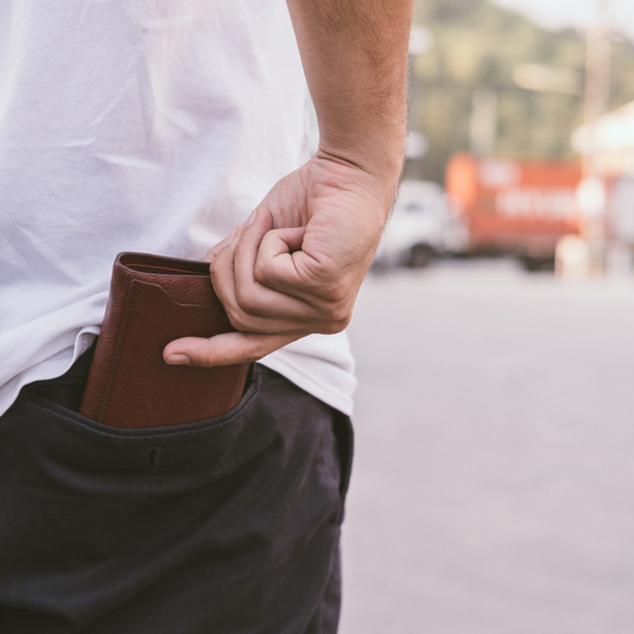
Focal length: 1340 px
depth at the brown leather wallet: 33.8 inches
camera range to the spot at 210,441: 34.5 inches
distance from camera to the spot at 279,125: 36.8 inches
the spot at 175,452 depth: 34.2 inches
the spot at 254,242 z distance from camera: 33.6 inches
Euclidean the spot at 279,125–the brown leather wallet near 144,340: 7.3 inches
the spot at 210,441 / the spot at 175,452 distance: 1.0 inches
